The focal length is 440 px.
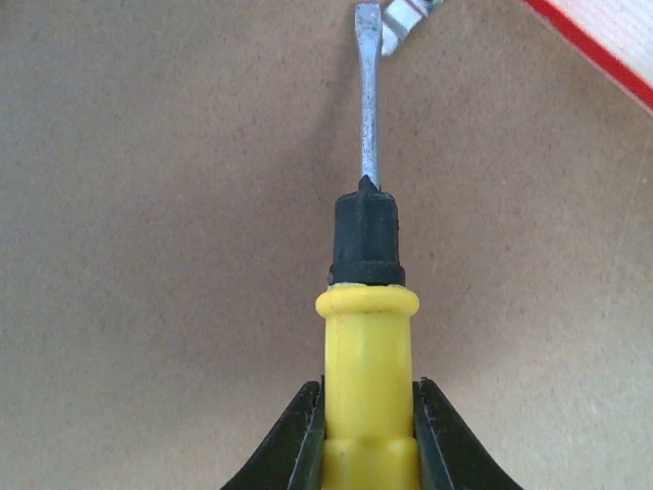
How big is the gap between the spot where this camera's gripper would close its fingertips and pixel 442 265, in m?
0.038

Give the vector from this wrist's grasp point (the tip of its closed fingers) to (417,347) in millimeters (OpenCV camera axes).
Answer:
(14, -8, 17)

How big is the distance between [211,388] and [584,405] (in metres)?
0.098

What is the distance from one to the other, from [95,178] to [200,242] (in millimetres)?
34

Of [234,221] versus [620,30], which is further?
[234,221]

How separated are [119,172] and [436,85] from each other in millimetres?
85

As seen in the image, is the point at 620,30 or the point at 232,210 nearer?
the point at 620,30

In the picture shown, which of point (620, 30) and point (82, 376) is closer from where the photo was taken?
point (620, 30)

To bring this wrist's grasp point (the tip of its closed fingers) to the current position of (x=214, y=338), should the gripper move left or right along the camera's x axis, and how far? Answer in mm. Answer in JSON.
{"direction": "left", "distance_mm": 39}

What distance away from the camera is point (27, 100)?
12.4 centimetres

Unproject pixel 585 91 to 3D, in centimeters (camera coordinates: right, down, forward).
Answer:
(6.1, -3.6, 9.9)

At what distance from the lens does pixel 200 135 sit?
116mm

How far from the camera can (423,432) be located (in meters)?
0.066

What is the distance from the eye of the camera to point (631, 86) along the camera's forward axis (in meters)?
0.093

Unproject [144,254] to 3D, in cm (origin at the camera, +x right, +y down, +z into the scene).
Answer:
(-4.9, 0.3, 12.3)

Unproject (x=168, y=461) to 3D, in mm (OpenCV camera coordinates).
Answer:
(-45, 62, 129)

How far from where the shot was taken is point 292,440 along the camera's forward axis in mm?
66

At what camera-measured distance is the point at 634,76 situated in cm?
8.9

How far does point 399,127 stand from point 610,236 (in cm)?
5.8

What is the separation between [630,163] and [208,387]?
122 mm

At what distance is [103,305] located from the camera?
0.127 metres

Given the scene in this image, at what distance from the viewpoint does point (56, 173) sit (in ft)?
0.410

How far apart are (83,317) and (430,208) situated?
10.0cm

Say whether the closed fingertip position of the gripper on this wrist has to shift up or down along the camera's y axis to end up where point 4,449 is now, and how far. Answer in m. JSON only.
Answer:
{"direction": "down", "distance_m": 0.027}

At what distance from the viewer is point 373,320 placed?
0.248 feet
